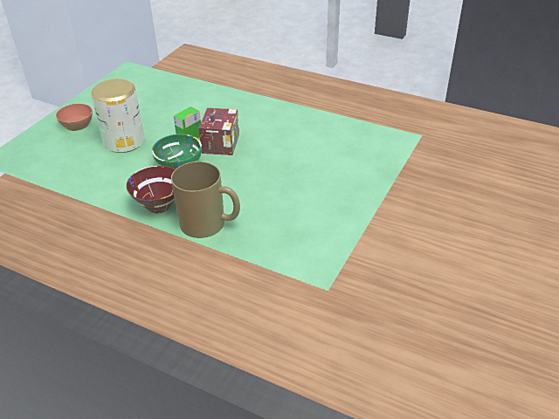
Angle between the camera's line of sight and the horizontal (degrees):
41 deg
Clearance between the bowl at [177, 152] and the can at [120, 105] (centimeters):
5.1 cm
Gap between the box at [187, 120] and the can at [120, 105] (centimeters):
5.8 cm
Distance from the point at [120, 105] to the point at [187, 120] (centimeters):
11.7 cm
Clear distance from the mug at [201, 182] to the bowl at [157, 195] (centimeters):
0.5 cm
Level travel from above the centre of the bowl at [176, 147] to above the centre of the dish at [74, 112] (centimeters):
24.8 cm
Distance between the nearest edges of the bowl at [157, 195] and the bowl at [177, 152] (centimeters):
2.8 cm
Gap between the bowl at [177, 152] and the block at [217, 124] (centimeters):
0.7 cm
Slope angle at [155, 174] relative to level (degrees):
65 deg
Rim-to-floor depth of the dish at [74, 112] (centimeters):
2.1 cm
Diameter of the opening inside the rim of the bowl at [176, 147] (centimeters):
7.8 cm
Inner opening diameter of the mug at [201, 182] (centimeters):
6.8 cm
